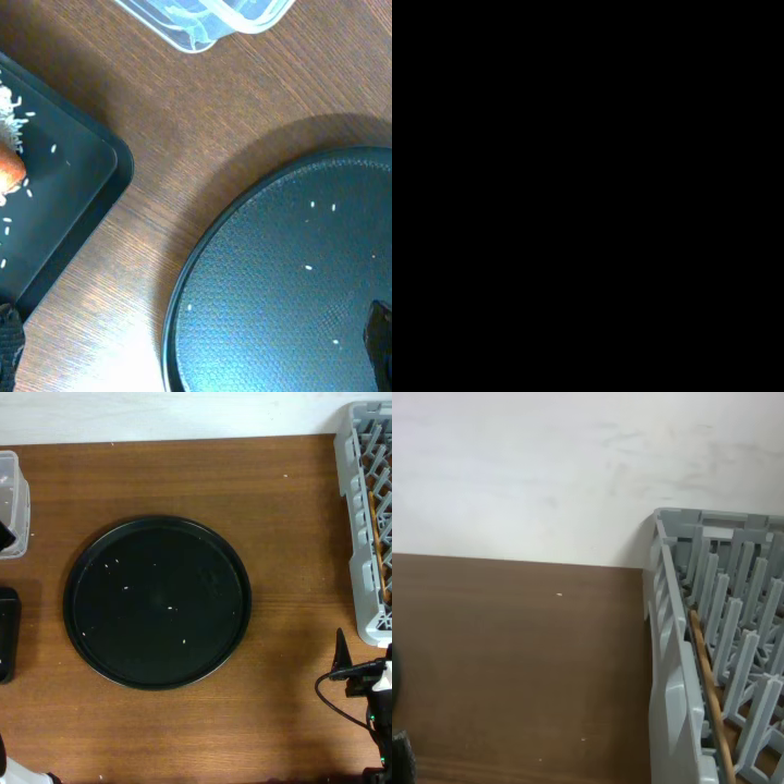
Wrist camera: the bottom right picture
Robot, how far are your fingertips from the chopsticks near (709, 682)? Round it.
About 28 centimeters
